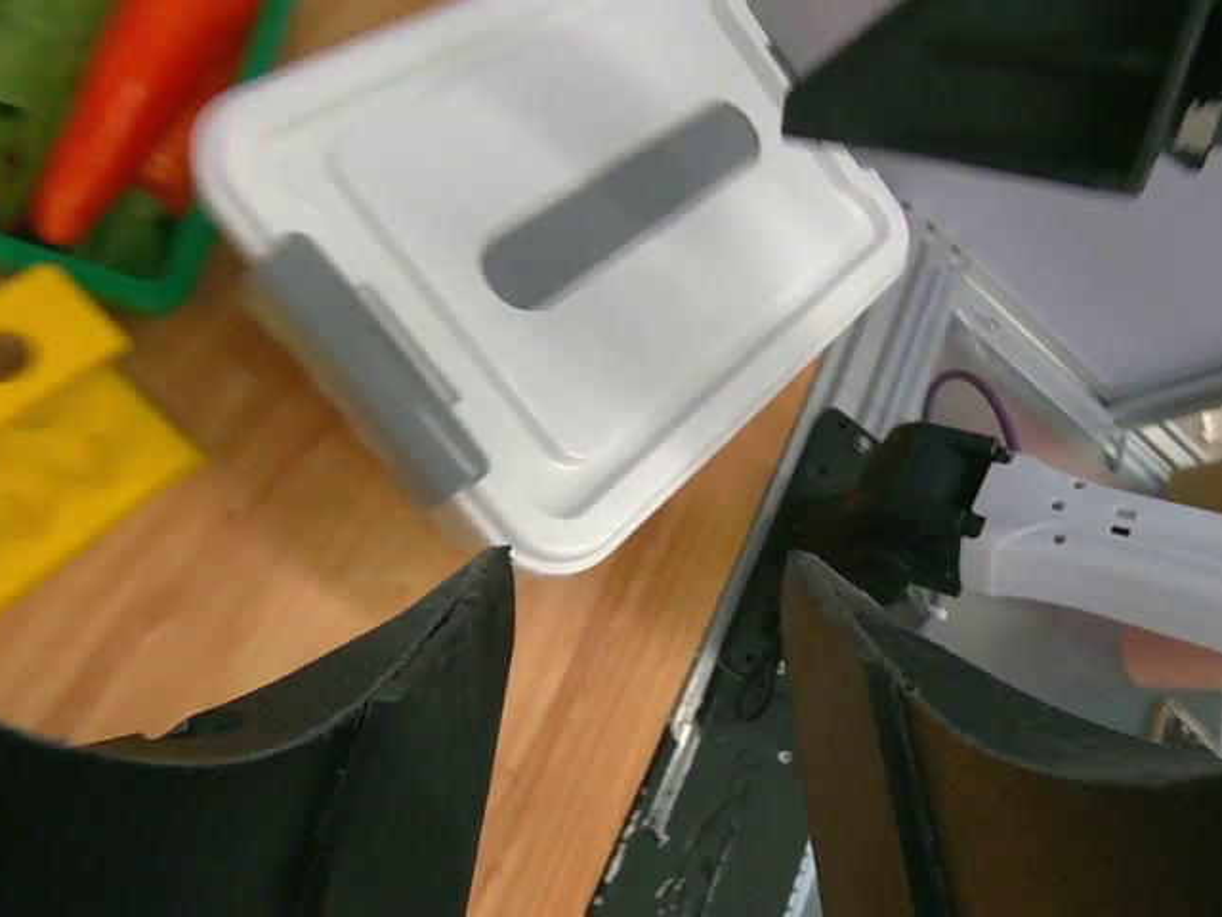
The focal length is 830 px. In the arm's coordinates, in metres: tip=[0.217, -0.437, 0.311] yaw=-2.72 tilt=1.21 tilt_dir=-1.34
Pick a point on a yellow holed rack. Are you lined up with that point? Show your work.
Yellow holed rack: at (12, 501)
Going straight down, the gripper lands at: (443, 624)
Offset right in the picture: about -0.155 m
Offset up in the picture: about 0.053 m
Picture right, in the arm's axes = (cos(yaw), sin(yaw)) = (cos(-2.72), sin(-2.72)) = (-0.912, -0.409)
Picture up, in the arm's axes = (-sin(yaw), cos(yaw)) = (0.409, -0.912)
Move = offset right * picture right + offset up * picture up = -0.155 * (-0.912, -0.409) + 0.053 * (0.409, -0.912) = (0.163, 0.015) m
Target = tip + move = (0.217, -0.437) + (0.163, 0.015) = (0.380, -0.422) m
Distance to move = sqrt(0.163^2 + 0.015^2) = 0.164 m
Lined up (within 0.02 m)? 0.164 >= 0.02, so no
